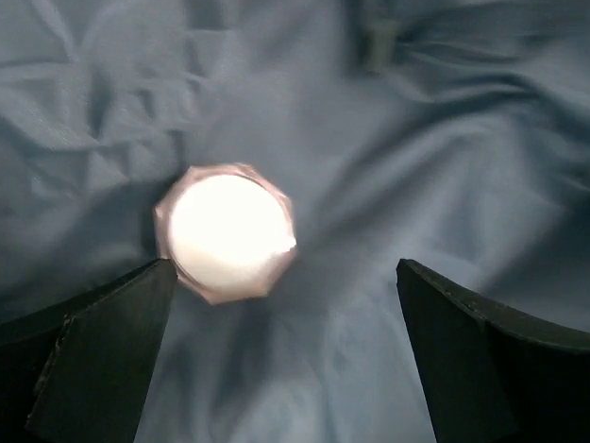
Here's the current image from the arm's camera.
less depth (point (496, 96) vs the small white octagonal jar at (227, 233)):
The small white octagonal jar at (227, 233)
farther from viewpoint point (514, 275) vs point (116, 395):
Point (514, 275)
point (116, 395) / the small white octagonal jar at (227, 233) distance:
0.081 meters
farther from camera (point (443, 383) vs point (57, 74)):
Point (57, 74)
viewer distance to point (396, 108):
0.215 meters
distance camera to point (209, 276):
0.170 meters
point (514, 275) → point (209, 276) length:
0.185 meters
